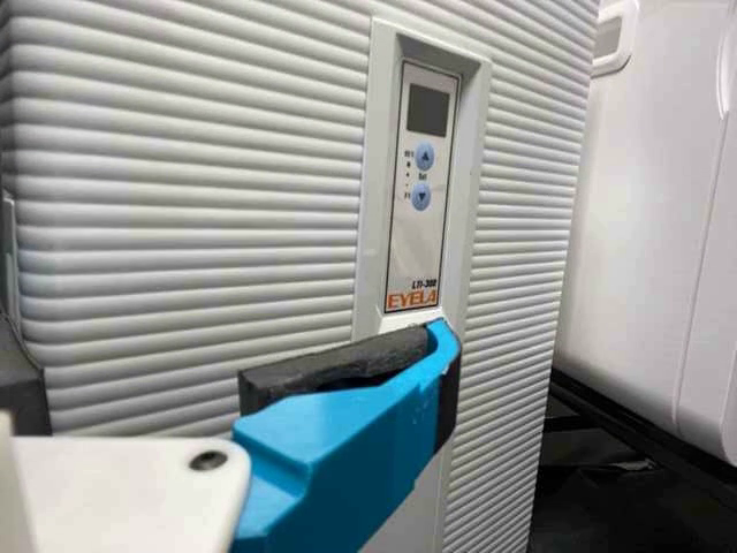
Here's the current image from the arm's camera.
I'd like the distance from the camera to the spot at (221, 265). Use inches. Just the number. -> 7.1
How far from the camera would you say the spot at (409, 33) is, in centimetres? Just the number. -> 21.4
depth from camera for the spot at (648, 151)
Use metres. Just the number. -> 0.310
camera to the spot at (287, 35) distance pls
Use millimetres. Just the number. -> 183
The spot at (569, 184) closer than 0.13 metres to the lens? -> no
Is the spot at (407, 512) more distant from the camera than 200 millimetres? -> yes
